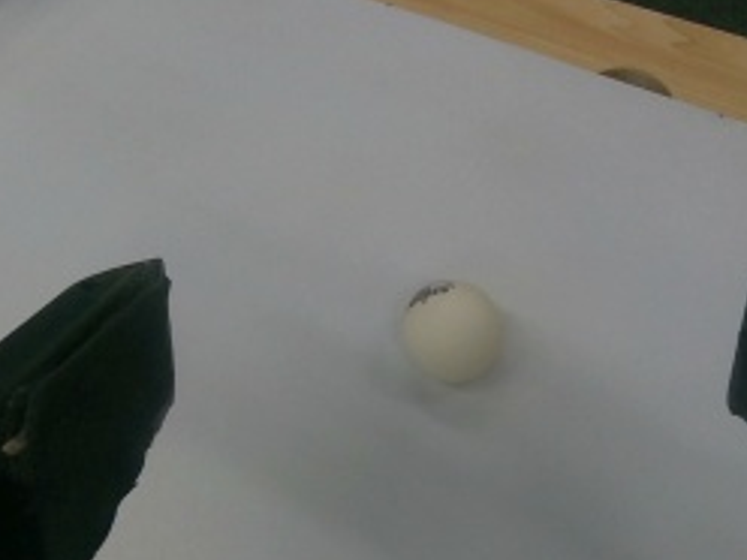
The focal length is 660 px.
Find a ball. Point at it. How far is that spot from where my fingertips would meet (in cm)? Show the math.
Where the fingertips would meet: at (436, 296), depth ~ 11.2 cm
Ball: at (447, 329), depth ~ 24.5 cm
Forward = object depth - fingertip depth = 24.5 - 11.2 = 13.3 cm
Right of the fingertips ~ 1.5 cm
Down from the fingertips ~ 2.0 cm
Straight-line distance = sqrt(forward**2 + right**2 + down**2) = sqrt(13.3**2 + 1.5**2 + 2.0**2) = 13.5 cm
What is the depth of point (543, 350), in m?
0.280
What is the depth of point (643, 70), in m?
0.399
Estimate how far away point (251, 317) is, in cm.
29.0
